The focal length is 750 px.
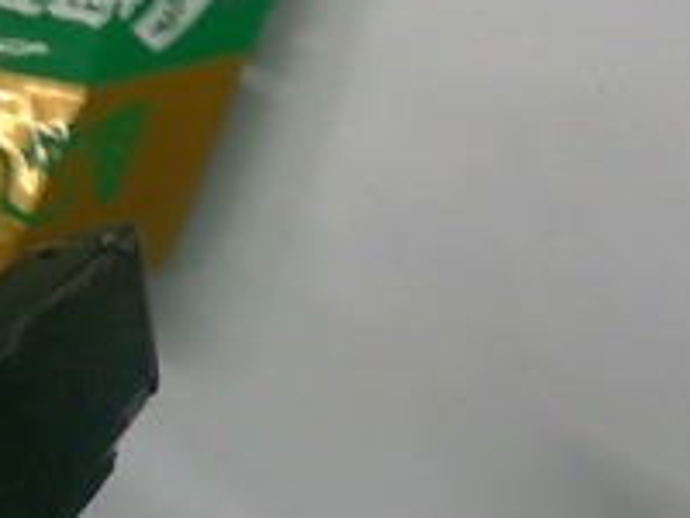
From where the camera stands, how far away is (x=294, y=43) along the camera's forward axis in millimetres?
214

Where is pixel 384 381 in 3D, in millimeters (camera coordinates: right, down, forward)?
(9, 25, 159)

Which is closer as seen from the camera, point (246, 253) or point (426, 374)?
point (426, 374)

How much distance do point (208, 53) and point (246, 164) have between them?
29mm

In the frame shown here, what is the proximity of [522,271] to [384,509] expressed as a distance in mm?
58

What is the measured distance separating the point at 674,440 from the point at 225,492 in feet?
0.289

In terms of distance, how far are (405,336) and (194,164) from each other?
0.059 metres

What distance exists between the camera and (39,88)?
0.202 meters

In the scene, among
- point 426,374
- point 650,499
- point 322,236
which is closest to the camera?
point 650,499

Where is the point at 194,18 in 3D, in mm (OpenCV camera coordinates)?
(-38, -62, 196)

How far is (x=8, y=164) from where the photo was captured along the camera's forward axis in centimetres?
19.4

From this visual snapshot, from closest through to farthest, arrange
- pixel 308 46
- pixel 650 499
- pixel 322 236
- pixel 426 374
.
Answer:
pixel 650 499 < pixel 426 374 < pixel 322 236 < pixel 308 46

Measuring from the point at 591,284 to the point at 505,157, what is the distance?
40 mm

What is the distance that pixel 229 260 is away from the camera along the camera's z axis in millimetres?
180

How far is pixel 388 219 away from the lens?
179 millimetres

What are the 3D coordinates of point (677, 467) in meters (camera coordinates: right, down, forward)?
(0.064, 0.040, 0.139)

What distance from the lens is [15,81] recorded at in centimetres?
20.4

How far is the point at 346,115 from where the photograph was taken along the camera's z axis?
197 mm

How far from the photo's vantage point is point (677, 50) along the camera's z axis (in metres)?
0.188

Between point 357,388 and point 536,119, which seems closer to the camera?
point 357,388

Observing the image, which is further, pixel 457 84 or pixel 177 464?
pixel 457 84

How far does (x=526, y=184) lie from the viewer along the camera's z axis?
0.578 ft
